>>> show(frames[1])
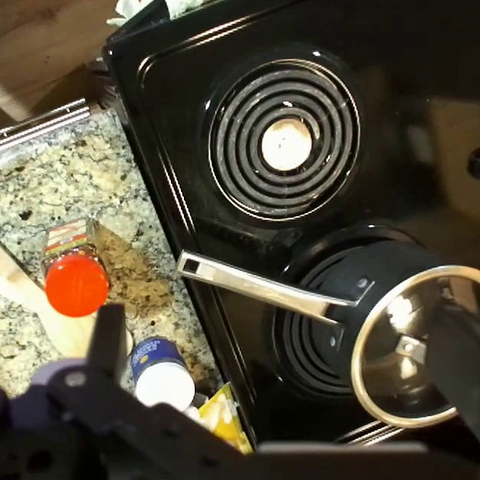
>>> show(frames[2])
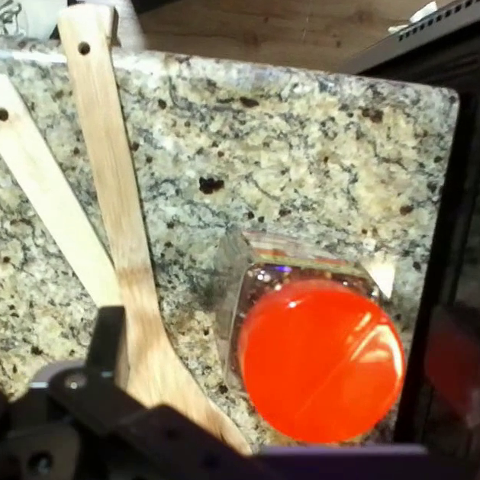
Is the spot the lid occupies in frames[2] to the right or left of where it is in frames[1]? right
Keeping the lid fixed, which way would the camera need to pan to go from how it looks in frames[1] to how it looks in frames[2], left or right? left
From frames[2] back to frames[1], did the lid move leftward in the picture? yes
